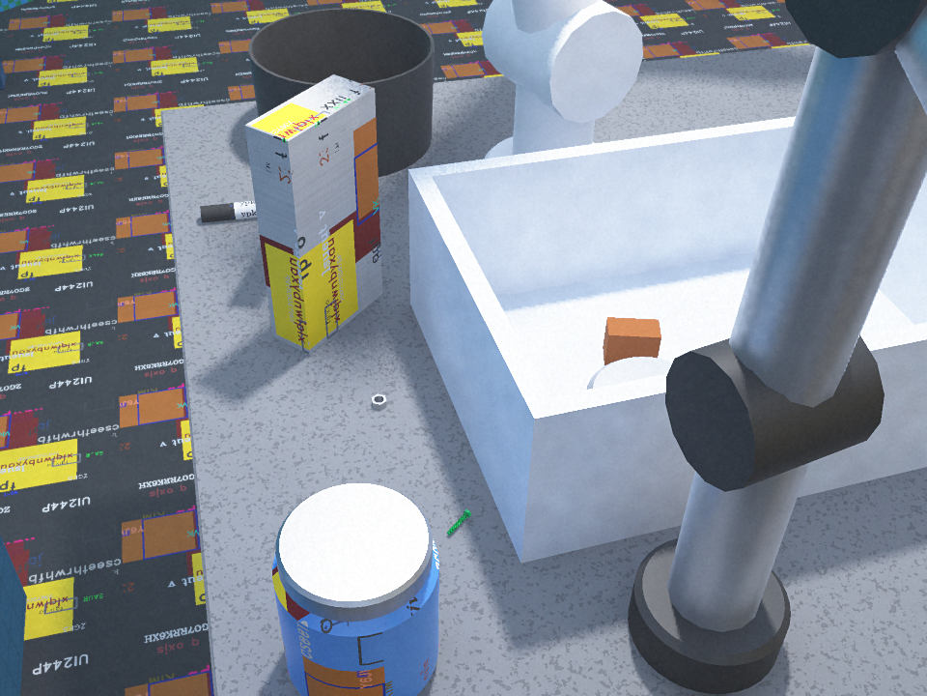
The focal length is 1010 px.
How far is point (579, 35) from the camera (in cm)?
76.1
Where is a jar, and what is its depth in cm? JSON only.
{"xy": [357, 593], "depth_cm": 46.4}
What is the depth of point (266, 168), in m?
0.65
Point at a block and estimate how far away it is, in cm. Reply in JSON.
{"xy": [631, 338], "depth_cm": 71.6}
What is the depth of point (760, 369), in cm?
41.6
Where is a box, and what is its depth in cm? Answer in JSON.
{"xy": [318, 209], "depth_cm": 68.1}
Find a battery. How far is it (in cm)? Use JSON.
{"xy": [228, 212], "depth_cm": 86.4}
